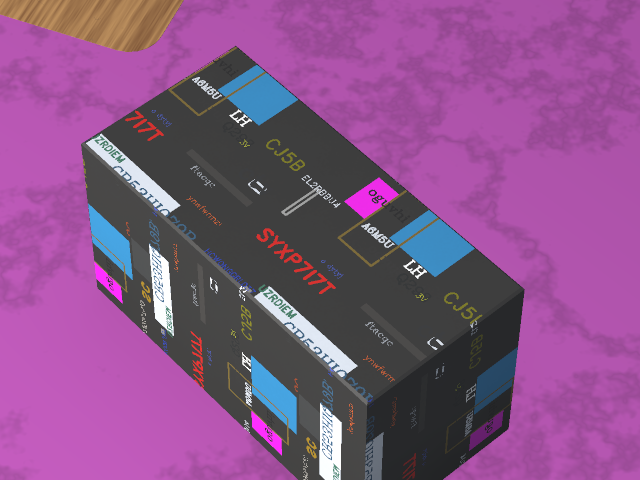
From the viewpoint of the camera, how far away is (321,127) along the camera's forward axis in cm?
70.6

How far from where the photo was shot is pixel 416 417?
2.203 ft

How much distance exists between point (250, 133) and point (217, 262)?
0.049 metres

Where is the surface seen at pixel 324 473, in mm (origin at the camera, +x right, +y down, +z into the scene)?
(1, 68, 693)

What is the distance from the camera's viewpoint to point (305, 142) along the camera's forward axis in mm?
702

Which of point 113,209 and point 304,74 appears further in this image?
point 304,74

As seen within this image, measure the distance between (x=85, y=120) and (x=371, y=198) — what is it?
150mm

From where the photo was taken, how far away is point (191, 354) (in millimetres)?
725

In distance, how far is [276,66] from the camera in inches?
32.22

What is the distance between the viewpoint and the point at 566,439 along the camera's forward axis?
72.3 centimetres

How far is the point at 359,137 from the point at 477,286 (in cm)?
14.1

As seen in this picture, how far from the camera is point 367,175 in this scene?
694mm

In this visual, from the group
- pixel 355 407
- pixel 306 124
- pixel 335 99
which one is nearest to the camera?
pixel 355 407

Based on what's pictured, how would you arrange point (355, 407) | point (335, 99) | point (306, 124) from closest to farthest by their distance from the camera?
1. point (355, 407)
2. point (306, 124)
3. point (335, 99)

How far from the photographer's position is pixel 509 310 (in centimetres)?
67.1

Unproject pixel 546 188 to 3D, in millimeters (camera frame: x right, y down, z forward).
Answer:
(75, -17, 785)

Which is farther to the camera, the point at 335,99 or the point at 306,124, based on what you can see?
the point at 335,99

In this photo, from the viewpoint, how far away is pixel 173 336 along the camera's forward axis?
72.8 cm

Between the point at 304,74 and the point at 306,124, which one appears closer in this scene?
the point at 306,124

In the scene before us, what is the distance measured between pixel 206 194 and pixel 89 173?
0.042 m

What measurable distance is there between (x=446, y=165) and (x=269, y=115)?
0.100 m

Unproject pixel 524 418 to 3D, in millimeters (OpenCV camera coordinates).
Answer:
(62, 54, 727)

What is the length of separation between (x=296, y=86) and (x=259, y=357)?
0.155 meters
